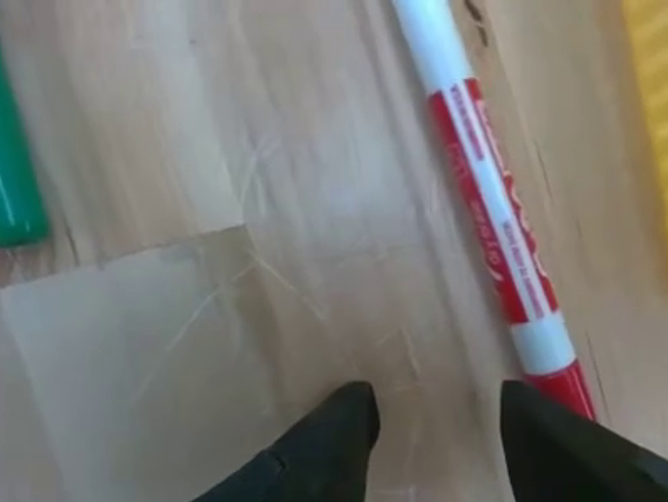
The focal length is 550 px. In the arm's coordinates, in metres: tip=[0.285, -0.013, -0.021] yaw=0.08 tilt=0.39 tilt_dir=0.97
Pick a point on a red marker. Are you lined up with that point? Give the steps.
Red marker: at (487, 187)
Spot straight below the gripper: (431, 396)
Error right in the picture ≈ 0.009 m
Error up in the picture ≈ 0.041 m
Picture right, in the arm's axes = (cos(yaw), sin(yaw)) = (cos(0.08), sin(0.08)) = (0.997, 0.080)
Picture up, in the arm's axes = (-sin(yaw), cos(yaw)) = (-0.080, 0.997)
Move = error right × picture right + error up × picture up = 0.009 × (0.997, 0.080) + 0.041 × (-0.080, 0.997) = (0.006, 0.042) m
New position = tip + move = (0.285, -0.013) + (0.006, 0.042) = (0.291, 0.029) m
Length of the move = √(0.006² + 0.042²) = 0.042 m
Lined up (within 0.02 m)? 0.042 ≥ 0.02, so no
